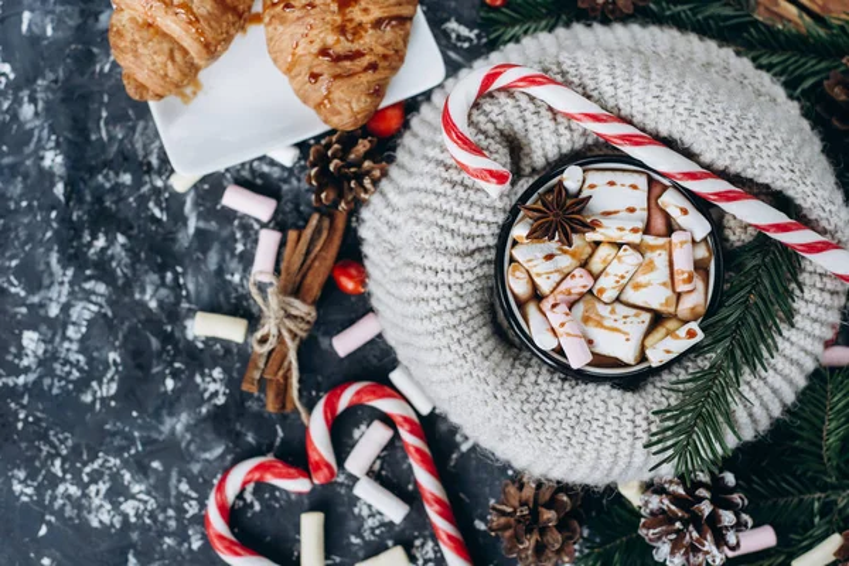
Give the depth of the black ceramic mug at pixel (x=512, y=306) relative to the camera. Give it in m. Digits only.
0.44

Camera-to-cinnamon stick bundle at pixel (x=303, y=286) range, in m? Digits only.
0.51

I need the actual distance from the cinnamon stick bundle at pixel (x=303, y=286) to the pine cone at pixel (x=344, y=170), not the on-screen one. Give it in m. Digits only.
0.05

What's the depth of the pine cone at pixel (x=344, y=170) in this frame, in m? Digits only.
0.50

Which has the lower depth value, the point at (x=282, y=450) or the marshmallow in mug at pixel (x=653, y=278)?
marshmallow in mug at pixel (x=653, y=278)

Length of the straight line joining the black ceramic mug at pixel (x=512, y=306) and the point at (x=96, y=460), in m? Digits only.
0.20

